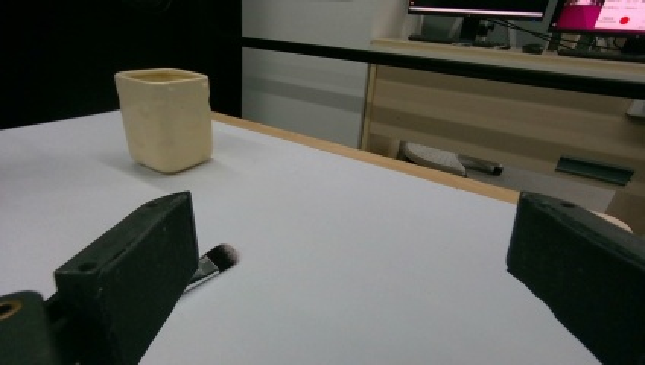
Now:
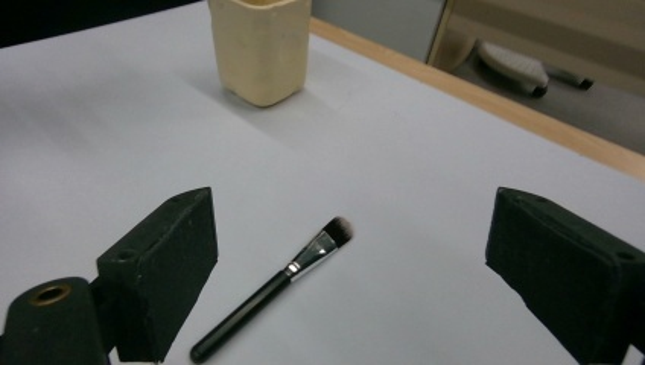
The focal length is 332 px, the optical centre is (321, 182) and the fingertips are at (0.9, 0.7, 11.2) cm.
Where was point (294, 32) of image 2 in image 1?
[193, 105]
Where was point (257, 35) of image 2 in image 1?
[157, 106]
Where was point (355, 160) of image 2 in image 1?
[251, 204]
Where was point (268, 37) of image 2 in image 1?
[167, 107]
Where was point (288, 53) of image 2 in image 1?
[188, 123]
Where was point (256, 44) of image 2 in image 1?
[156, 114]
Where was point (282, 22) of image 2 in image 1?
[179, 96]
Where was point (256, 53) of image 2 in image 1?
[156, 122]
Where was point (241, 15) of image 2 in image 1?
[141, 90]
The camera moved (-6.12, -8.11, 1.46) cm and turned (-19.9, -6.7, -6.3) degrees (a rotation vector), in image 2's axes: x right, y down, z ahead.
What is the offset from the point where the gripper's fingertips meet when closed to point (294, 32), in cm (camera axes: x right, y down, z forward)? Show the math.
Same point in image 1: (193, 105)
Lens distortion: small
Without the rotation = (193, 105) rotated by (19.9, 6.7, 6.3) degrees = (236, -41)
Disparity in y = -41 - 32 = -73 px
Pixels from centre = -41 - 182 = -223 px
Depth = (focal length · move down - pixels from centre · move ahead) / disparity = (332 · (-8.11) - (-223) · 1.46) / (-73) = (-2692.52 - (-325.58)) / (-73) = -2366.94 / (-73) = 32.4 cm
Right of the camera = (x - centre x) · depth / focal length = (294 - 321) · 32.4 / 332 = -2.6 cm
Down from the camera = (y - centre y) · depth / focal length = (32 - 182) · 32.4 / 332 = -14.6 cm
Offset = (right, down, depth) - fingertips = (-2.6, -14.6, 32.4) - (0.9, 0.7, 11.2) = (-3.5, -15.3, 21.2) cm
Between the fingers? no
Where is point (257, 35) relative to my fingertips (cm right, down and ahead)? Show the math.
Same point in image 1: (157, 106)
Lens distortion: small
Without the rotation = (157, 106) rotated by (19.9, 6.7, 6.3) degrees = (198, -42)
Disparity in y = -42 - 35 = -77 px
Pixels from centre = -42 - 182 = -224 px
Depth = (focal length · move down - pixels from centre · move ahead) / disparity = (332 · (-8.11) - (-224) · 1.46) / (-77) = (-2692.52 - (-327.04)) / (-77) = -2365.48 / (-77) = 30.7 cm
Right of the camera = (x - centre x) · depth / focal length = (257 - 321) · 30.7 / 332 = -5.9 cm
Down from the camera = (y - centre y) · depth / focal length = (35 - 182) · 30.7 / 332 = -13.6 cm
Offset = (right, down, depth) - fingertips = (-5.9, -13.6, 30.7) - (0.9, 0.7, 11.2) = (-6.8, -14.3, 19.5) cm
Between the fingers? no
